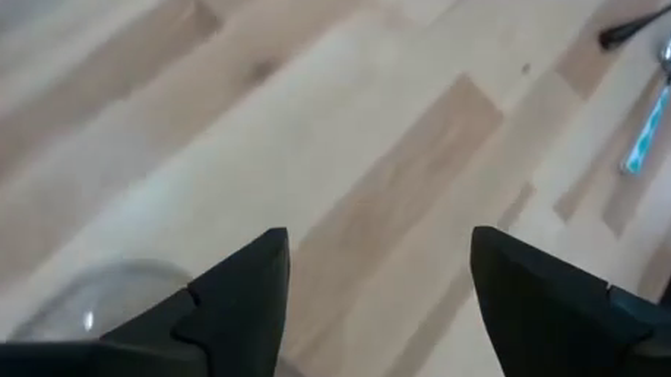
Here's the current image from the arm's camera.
1. The point at (73, 265) is how far from the camera, in mm? Roughly is fine.
247
2. checking depth order, the point at (38, 317) or the point at (588, 104) nearer the camera?
point at (38, 317)
3. How distant is the point at (114, 222) from the point at (588, 104), in mm? Roughly is fine.
367
4. I want to know how far the point at (298, 265) is from the camera. (Unit: mm) Roughly is fine.
285
5. What's the distance from my viewpoint to the point at (202, 247), in mm? Roughly is fine.
270
6. Kindly provide the distance between the point at (38, 317) and the point at (298, 265). (Unit: mm) Roughly is fine.
136
7. Tell me the distance from the viewpoint to the point at (369, 330). (Unit: mm) Roughly is fine.
291
8. What's the z-distance of the point at (114, 222) from the camera, in mm? Roughly is fine.
258
